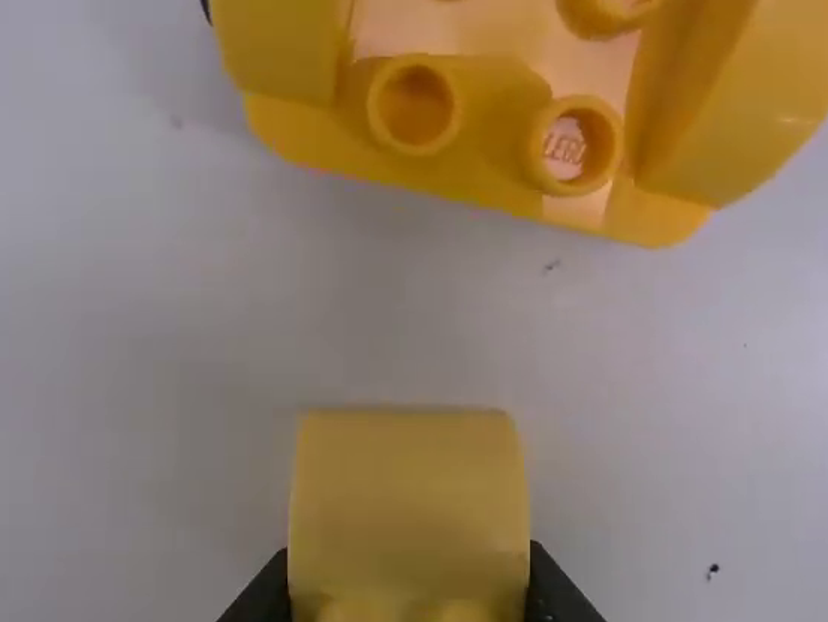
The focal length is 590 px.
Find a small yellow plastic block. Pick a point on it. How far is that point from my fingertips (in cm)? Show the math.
Where the fingertips would meet: pixel (408, 577), depth: about 9.5 cm
Small yellow plastic block: pixel (411, 508), depth: about 7.6 cm
Forward = object depth - fingertip depth = 7.6 - 9.5 = -1.9 cm
Right of the fingertips: about 0.0 cm
Down from the fingertips: about -1.6 cm
Straight-line distance = sqrt(forward^2 + right^2 + down^2) = sqrt((-1.9)^2 + 0.0^2 + (-1.6)^2) = 2.5 cm
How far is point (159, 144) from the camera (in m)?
0.079
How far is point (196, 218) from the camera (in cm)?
8.2
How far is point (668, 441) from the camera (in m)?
0.094
